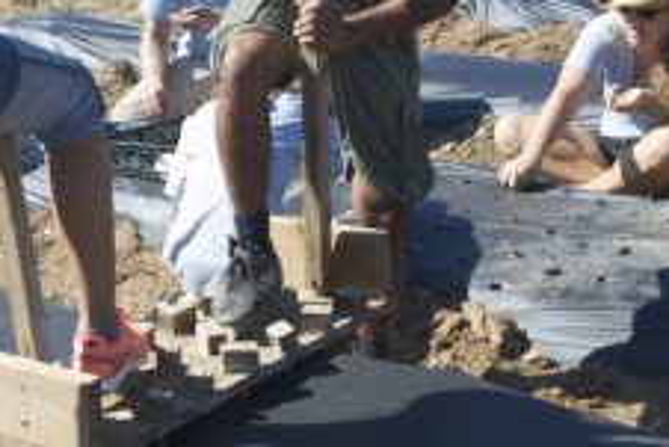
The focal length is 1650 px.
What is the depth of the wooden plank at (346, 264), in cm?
412.5
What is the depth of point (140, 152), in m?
6.020
